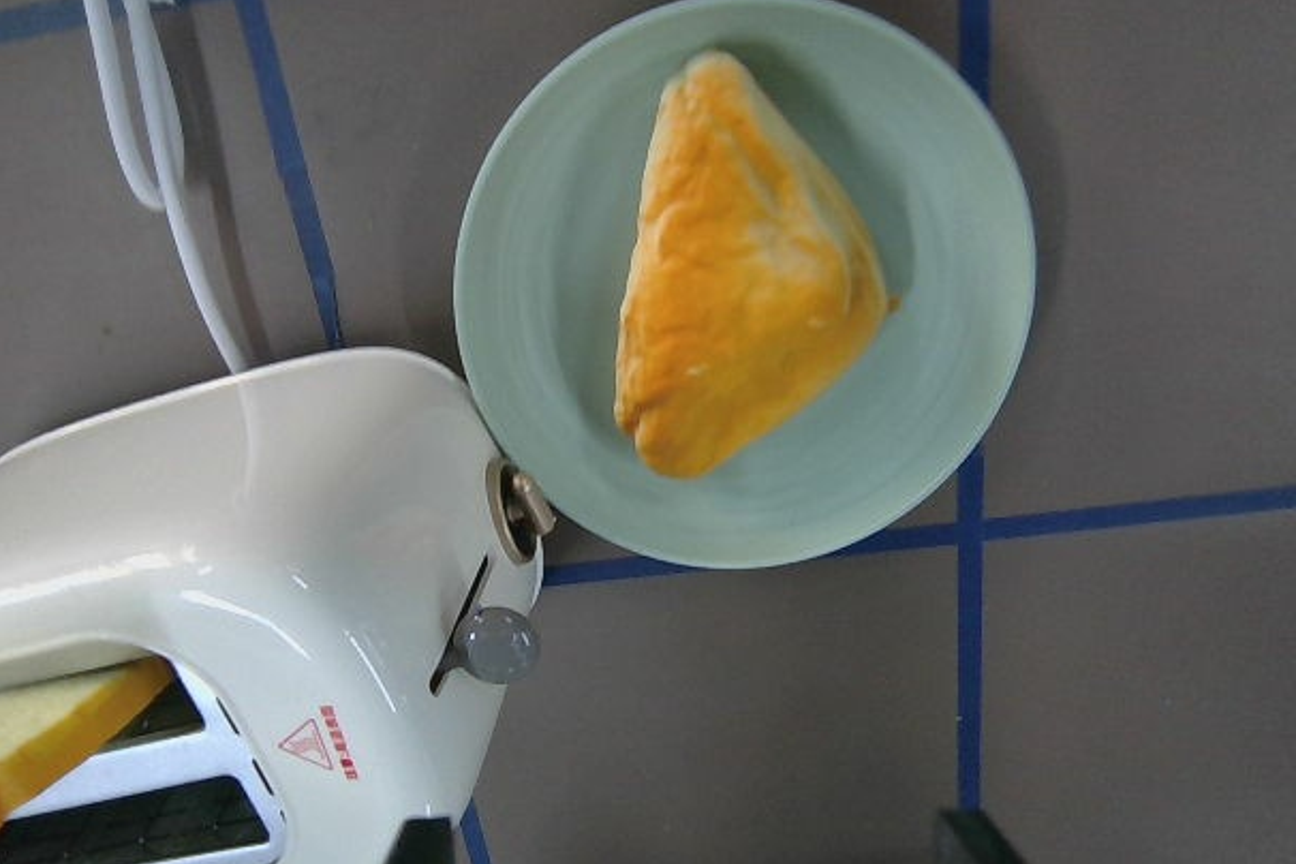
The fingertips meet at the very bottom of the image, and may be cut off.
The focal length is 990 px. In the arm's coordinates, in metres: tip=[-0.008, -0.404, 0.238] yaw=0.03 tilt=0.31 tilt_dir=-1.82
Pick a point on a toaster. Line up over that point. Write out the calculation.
Toaster: pixel (309, 529)
Where the gripper would land: (700, 435)
Error right in the image ≈ -0.103 m
Error up in the image ≈ 0.007 m (measured in the arm's xy plane; from this camera angle, the point appears below the landing spot)
Image right, in the arm's axes = (cos(yaw), sin(yaw)) = (cos(0.03), sin(0.03)) = (1.000, 0.030)
Image up, in the arm's axes = (-sin(yaw), cos(yaw)) = (-0.030, 1.000)
Move = error right · image right + error up · image up = -0.103 · (1.000, 0.030) + 0.007 · (-0.030, 1.000) = (-0.103, 0.004) m
Goal = tip + move = (-0.008, -0.404) + (-0.103, 0.004) = (-0.111, -0.400) m
Length of the move = √((-0.103)² + 0.004²) = 0.103 m
Lined up to begin with (within 0.02 m)? 0.103 ≥ 0.02, so no
